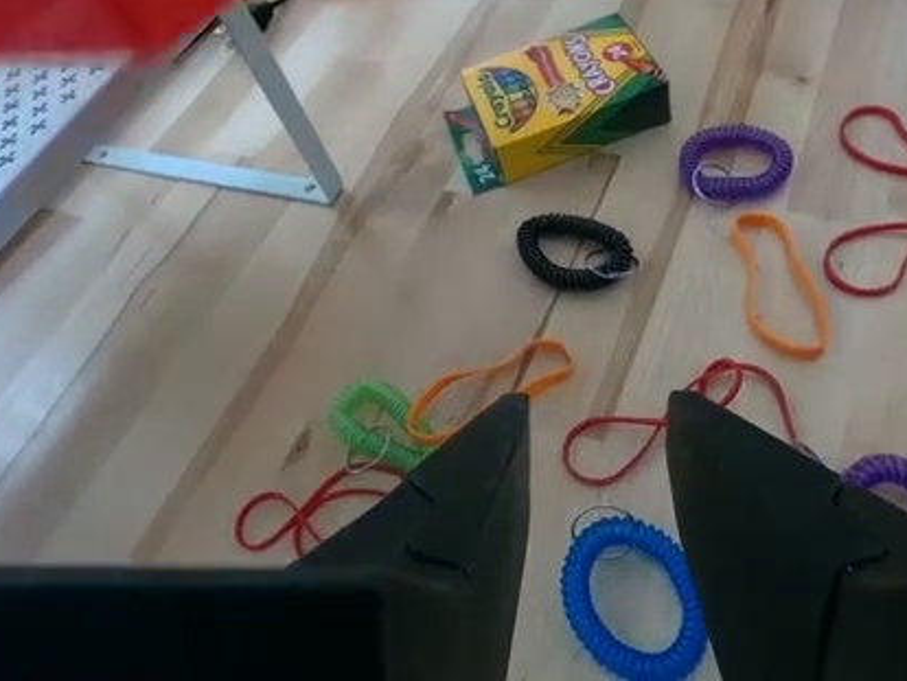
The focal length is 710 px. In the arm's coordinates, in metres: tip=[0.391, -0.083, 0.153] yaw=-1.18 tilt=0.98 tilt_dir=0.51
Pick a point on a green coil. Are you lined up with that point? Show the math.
Green coil: pixel (366, 441)
Where the gripper would land if lowered straight down: (651, 625)
Offset right in the picture ~ -0.114 m
Offset up in the picture ~ 0.076 m
Picture right, in the arm's axes = (cos(yaw), sin(yaw)) = (cos(-1.18), sin(-1.18)) = (0.381, -0.925)
Picture up, in the arm's axes = (-sin(yaw), cos(yaw)) = (0.925, 0.381)
Move = offset right * picture right + offset up * picture up = -0.114 * (0.381, -0.925) + 0.076 * (0.925, 0.381) = (0.027, 0.134) m
Goal = tip + move = (0.391, -0.083) + (0.027, 0.134) = (0.418, 0.051) m
Distance to move = sqrt(0.027**2 + 0.134**2) = 0.137 m
Lined up (within 0.02 m)? 0.137 >= 0.02, so no
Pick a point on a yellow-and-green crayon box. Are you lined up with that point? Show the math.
Yellow-and-green crayon box: pixel (566, 93)
Where the gripper would land if lowered straight down: (651, 625)
Offset right in the picture ~ -0.019 m
Offset up in the picture ~ 0.252 m
Picture right, in the arm's axes = (cos(yaw), sin(yaw)) = (cos(-1.18), sin(-1.18)) = (0.381, -0.925)
Picture up, in the arm's axes = (-sin(yaw), cos(yaw)) = (0.925, 0.381)
Move = offset right * picture right + offset up * picture up = -0.019 * (0.381, -0.925) + 0.252 * (0.925, 0.381) = (0.226, 0.114) m
Goal = tip + move = (0.391, -0.083) + (0.226, 0.114) = (0.617, 0.031) m
Distance to move = sqrt(0.226**2 + 0.114**2) = 0.253 m
Lined up (within 0.02 m)? 0.253 >= 0.02, so no
